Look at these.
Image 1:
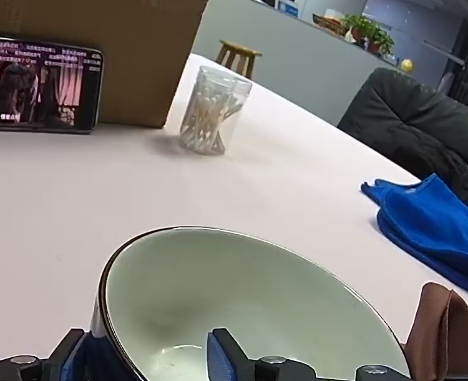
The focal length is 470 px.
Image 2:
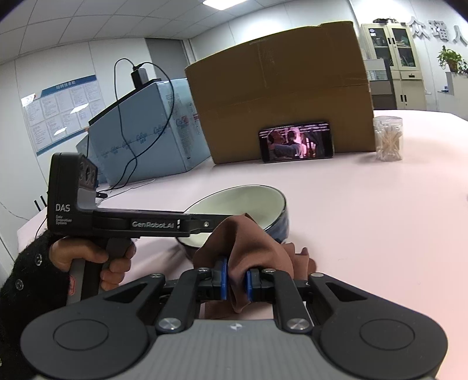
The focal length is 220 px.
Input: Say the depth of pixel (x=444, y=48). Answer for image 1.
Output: Around 564.7 centimetres.
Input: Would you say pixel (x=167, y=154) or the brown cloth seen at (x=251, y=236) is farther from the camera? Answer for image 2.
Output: Pixel (x=167, y=154).
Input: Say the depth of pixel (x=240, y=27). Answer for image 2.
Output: Around 313.8 centimetres.
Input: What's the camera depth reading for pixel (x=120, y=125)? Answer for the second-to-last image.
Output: Around 46.2 centimetres.
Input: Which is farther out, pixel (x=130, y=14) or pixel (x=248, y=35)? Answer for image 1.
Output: Pixel (x=248, y=35).
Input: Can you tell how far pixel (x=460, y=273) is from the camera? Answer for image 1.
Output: Around 41.8 centimetres.
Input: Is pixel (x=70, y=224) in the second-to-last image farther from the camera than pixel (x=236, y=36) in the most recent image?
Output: No.
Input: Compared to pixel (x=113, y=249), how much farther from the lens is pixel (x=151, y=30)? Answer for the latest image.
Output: Around 227.6 centimetres.
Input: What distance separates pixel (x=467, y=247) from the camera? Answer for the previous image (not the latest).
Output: Around 47.0 centimetres.
